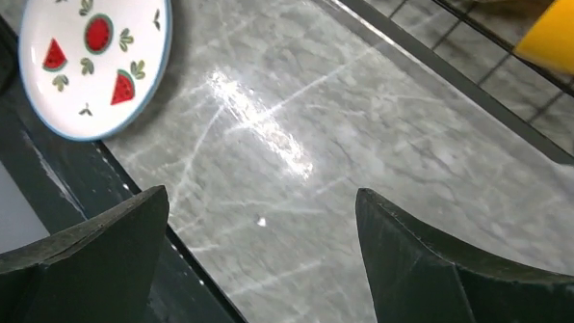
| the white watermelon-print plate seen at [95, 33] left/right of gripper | left |
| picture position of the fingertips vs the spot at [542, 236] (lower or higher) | higher |
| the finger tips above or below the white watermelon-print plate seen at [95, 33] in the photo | below |
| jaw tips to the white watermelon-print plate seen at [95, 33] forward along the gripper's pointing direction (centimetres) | 25.4 |
